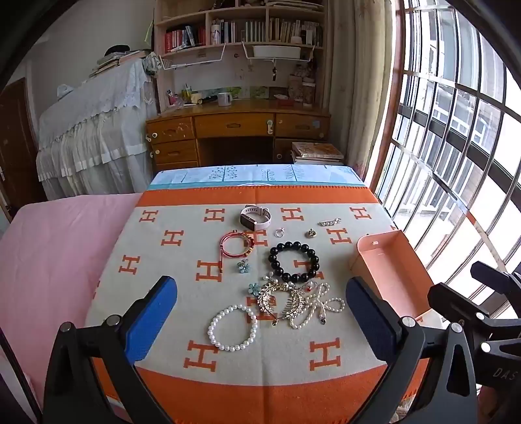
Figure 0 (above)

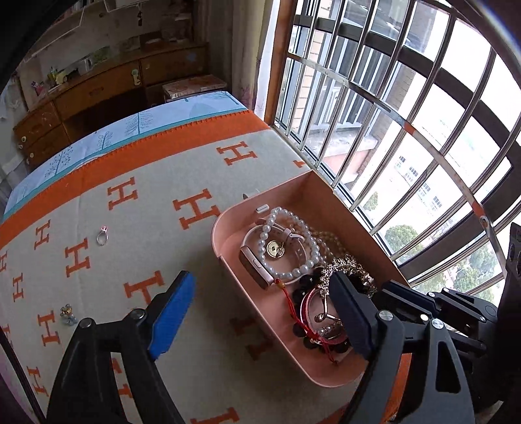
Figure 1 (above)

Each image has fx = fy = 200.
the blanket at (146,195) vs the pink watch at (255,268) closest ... The pink watch.
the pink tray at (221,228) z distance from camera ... 0.172 m.
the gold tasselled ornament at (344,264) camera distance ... 0.179 m.
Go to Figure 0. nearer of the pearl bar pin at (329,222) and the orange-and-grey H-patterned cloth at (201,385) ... The orange-and-grey H-patterned cloth.
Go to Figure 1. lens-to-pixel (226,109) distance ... 0.357 m.
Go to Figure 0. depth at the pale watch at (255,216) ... 0.442 m.
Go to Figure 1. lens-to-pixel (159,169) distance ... 0.252 m.
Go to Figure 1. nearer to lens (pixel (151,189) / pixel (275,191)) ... Pixel (275,191).
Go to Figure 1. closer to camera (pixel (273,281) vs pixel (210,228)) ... Pixel (273,281).
